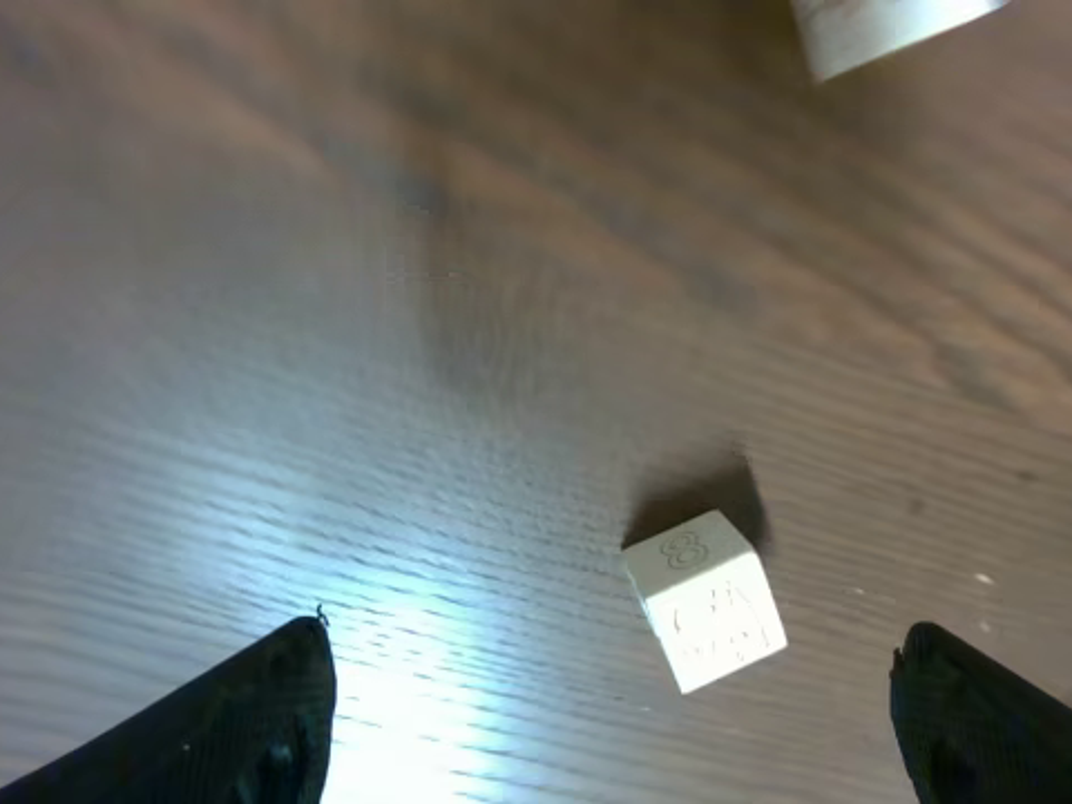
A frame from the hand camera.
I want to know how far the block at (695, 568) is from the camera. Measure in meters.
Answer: 0.181 m
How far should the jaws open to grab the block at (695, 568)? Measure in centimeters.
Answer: 3.0 cm
